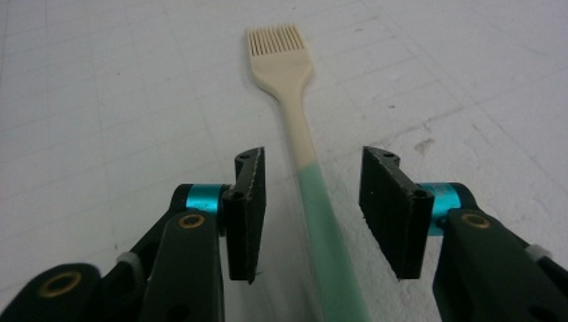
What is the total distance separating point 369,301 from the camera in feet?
0.322

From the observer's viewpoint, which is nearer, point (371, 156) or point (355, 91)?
point (371, 156)

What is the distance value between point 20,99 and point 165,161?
0.296 feet

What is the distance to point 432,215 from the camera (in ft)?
0.239

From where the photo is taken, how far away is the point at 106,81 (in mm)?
153

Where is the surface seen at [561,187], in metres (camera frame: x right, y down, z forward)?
(0.114, 0.011, 0.119)

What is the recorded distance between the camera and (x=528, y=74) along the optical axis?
0.497ft

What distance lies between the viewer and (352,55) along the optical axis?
16.1 centimetres

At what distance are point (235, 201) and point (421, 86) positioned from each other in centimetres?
12.3

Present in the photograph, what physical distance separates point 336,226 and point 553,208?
8.6 cm

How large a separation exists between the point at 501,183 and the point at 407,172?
0.038 m

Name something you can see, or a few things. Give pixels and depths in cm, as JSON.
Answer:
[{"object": "small brush", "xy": [295, 121], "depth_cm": 13.6}]

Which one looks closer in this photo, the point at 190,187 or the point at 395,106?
the point at 190,187

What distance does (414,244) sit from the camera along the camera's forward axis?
7.4 centimetres

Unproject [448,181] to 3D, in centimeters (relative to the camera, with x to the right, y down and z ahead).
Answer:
(6.8, 0.9, 12.1)

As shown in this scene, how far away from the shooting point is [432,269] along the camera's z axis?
8.9 centimetres

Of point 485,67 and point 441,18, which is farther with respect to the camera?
point 441,18

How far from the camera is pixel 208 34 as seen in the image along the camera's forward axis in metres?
0.172
